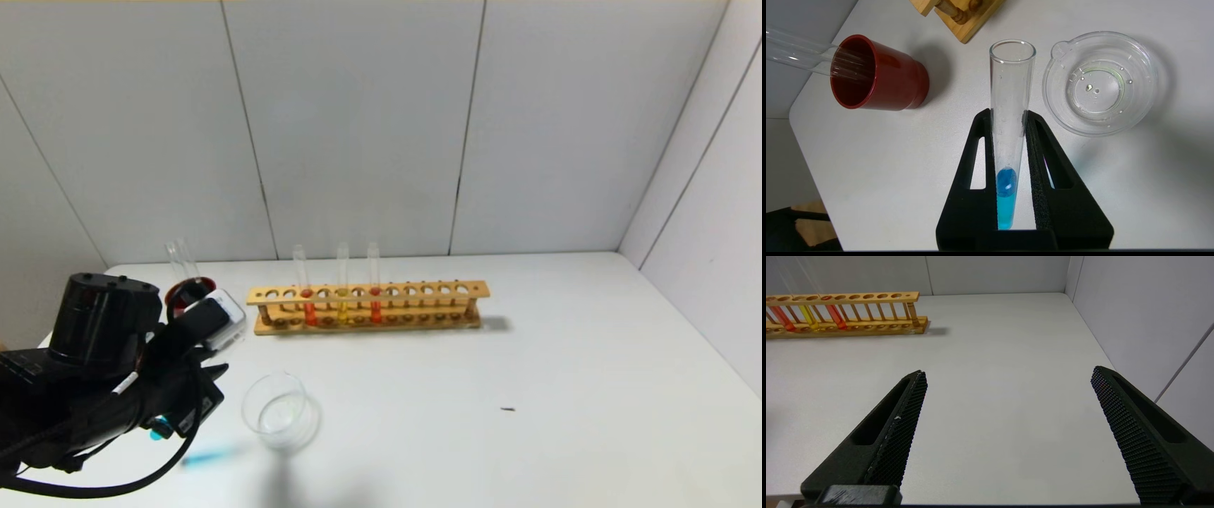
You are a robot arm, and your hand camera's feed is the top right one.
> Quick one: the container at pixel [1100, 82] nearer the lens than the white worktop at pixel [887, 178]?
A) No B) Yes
B
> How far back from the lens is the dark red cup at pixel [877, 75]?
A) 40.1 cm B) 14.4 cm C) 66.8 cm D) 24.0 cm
D
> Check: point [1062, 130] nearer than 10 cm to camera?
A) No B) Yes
A
